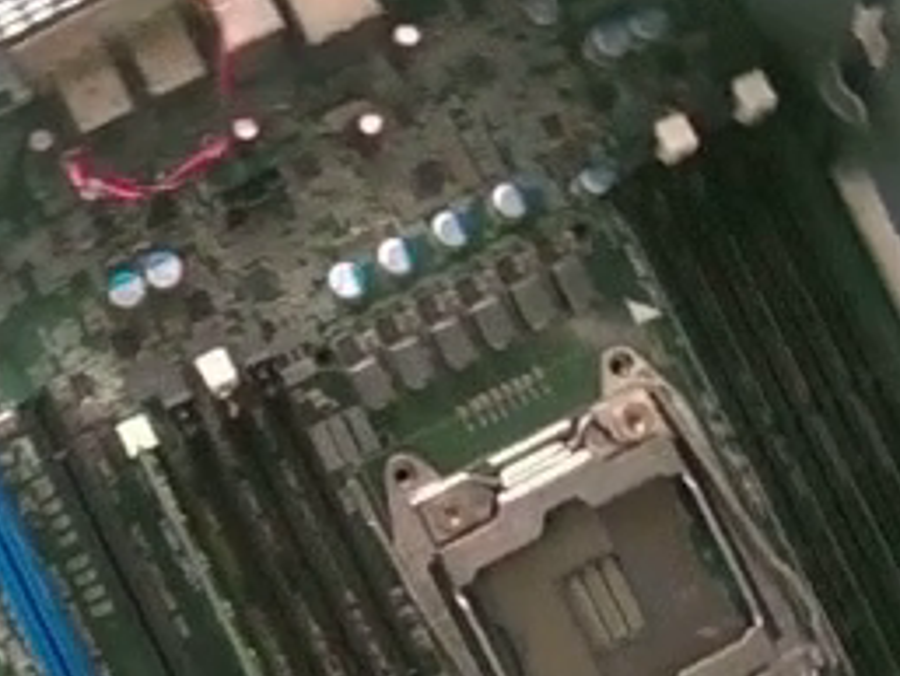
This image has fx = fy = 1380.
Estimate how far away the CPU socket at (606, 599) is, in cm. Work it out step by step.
Actual size ≈ 7.7 cm
Edge pixels: (460, 674), (756, 523)
Size in pixels = sqrt((756 - 460)^2 + (674 - 523)^2) = 332 px
Distance = focal length * actual size / size in pixels = 1380 * 7.7 / 332 = 32.0 cm
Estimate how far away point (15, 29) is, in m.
0.28
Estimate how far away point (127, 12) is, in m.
0.30
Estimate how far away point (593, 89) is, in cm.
32.2
